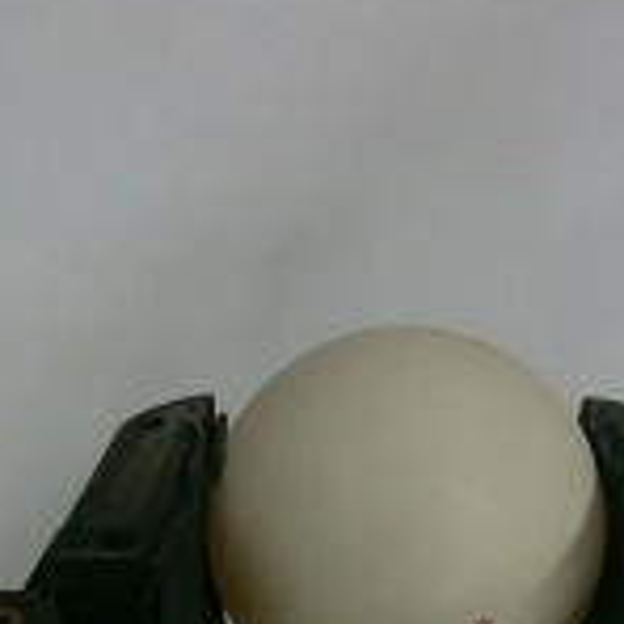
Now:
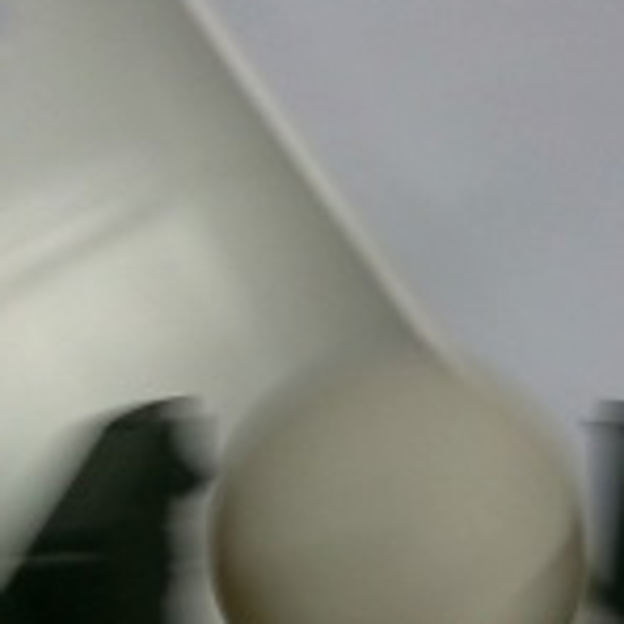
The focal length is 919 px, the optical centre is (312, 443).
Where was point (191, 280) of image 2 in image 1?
out of view
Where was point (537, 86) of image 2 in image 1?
out of view
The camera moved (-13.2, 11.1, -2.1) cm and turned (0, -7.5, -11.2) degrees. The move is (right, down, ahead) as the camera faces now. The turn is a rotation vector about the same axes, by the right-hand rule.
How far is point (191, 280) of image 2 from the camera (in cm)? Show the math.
In image 1: out of view, so can't triangulate
Depth by eye ≈ 25.4 cm
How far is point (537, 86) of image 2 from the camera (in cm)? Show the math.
In image 1: out of view, so can't triangulate
Depth by eye ≈ 27.2 cm
